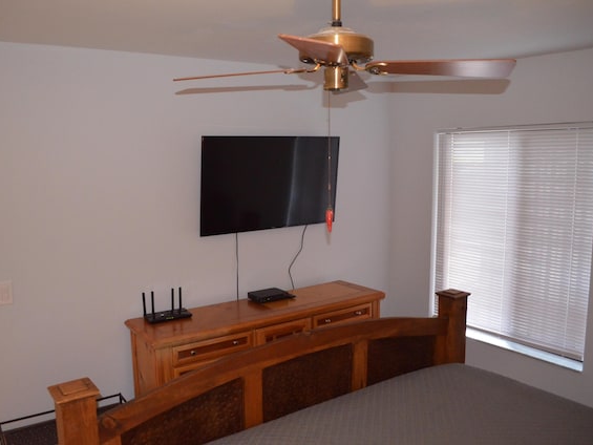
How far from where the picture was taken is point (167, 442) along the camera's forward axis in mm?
1937

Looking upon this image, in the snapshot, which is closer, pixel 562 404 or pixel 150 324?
pixel 562 404

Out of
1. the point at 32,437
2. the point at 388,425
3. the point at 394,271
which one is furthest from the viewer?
the point at 394,271

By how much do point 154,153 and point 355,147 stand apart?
5.53ft

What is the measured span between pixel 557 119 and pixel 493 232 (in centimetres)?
90

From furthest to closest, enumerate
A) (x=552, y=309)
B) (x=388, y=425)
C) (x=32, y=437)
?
(x=552, y=309)
(x=32, y=437)
(x=388, y=425)

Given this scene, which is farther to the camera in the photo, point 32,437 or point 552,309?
point 552,309

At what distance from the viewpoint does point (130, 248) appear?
10.6 feet

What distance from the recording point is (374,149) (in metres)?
4.40

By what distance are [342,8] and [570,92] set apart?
6.16 feet

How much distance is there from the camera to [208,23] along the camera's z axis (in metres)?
2.48

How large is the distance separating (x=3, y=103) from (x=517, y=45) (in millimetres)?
2894

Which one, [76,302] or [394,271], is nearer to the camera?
[76,302]

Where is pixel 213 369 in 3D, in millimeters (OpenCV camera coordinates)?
(-325, 578, 2066)

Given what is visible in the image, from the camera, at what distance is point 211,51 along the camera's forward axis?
317cm

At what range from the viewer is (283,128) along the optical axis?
3.84 m

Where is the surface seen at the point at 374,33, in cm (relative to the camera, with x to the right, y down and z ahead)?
(40, -97, 272)

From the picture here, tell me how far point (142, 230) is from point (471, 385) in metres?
2.06

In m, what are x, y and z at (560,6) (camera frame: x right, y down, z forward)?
(1.13, -0.92, 2.30)

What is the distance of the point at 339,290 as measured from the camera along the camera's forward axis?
12.8ft

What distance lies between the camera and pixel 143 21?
2.40 meters

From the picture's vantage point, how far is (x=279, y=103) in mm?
3811

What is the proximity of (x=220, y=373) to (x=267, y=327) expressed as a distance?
119 cm
